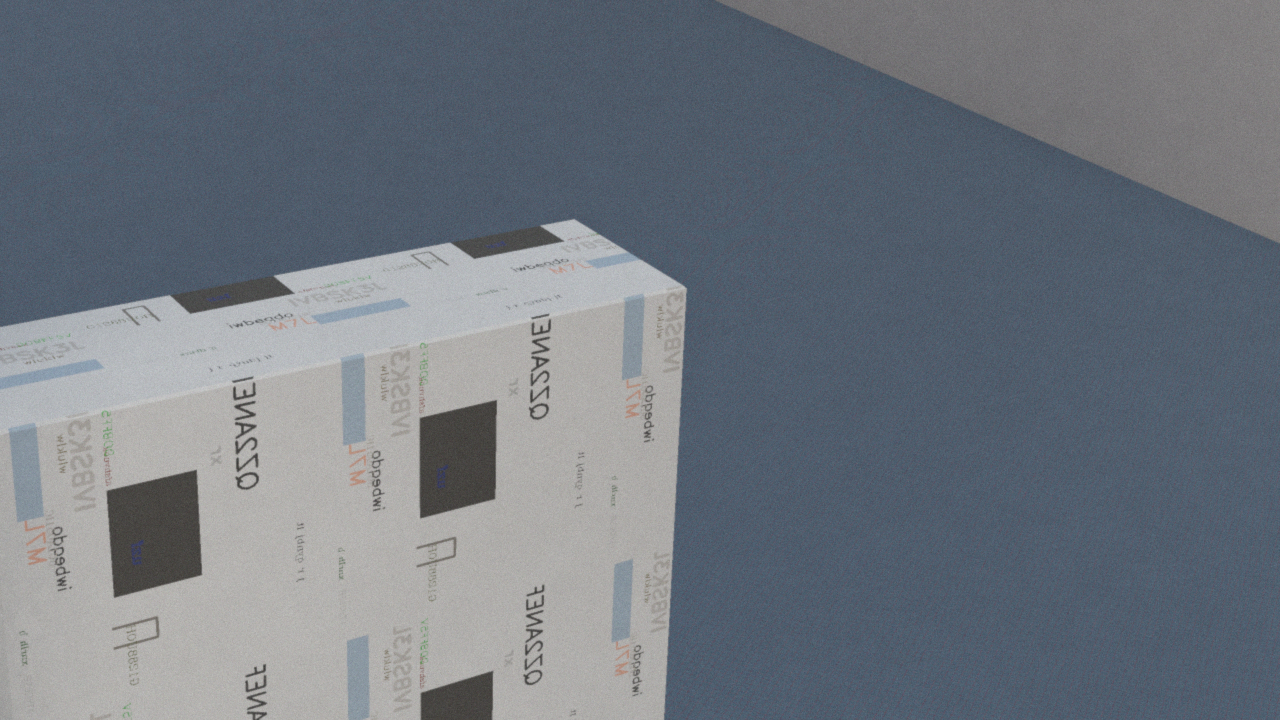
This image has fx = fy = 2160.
Q: Camera distance of the spot at (x=361, y=296)? Reply in plain English.
A: The spot at (x=361, y=296) lies at roughly 57.1 cm from the camera.
Q: I want to know how far the spot at (x=523, y=714) is from the spot at (x=904, y=358). Reply in plain English.
A: In the real scene, the spot at (x=523, y=714) and the spot at (x=904, y=358) are separated by 262.3 cm, point to point.
Q: How far off is the spot at (x=904, y=358) from whoever took this picture? Reply in plain English.
A: The spot at (x=904, y=358) appears at a camera distance of 319.9 cm.
Q: So which is further, the spot at (x=149, y=465) or the spot at (x=552, y=709)? Reply in plain English.
A: Looking at the spot at (x=149, y=465) and the spot at (x=552, y=709), the one further back is the spot at (x=552, y=709).
Q: Length of the straight line joining the spot at (x=677, y=665) and the spot at (x=361, y=296)? Reply in plain English.
A: Between the spot at (x=677, y=665) and the spot at (x=361, y=296), the distance is 187.4 cm.
Q: Which one is closer to the lens, the spot at (x=661, y=716) or the spot at (x=677, y=665), in this image? Reply in plain English.
A: Of the spot at (x=661, y=716) and the spot at (x=677, y=665), the one in front from the camera's view is the spot at (x=661, y=716).
Q: What is the distance between the camera and the spot at (x=523, y=714)? Reply in plain English.
A: By my estimate, the spot at (x=523, y=714) is 61.3 cm from the camera.
